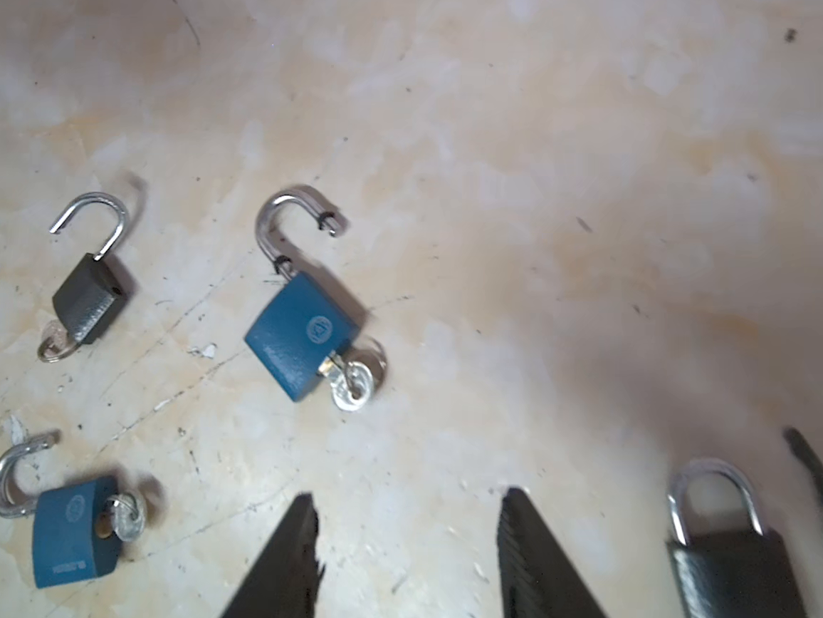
As viewed by the camera, the gripper fingers sit, relative to the black padlock, on the left.
The vertical direction in the image that takes the gripper away from the black padlock is up.
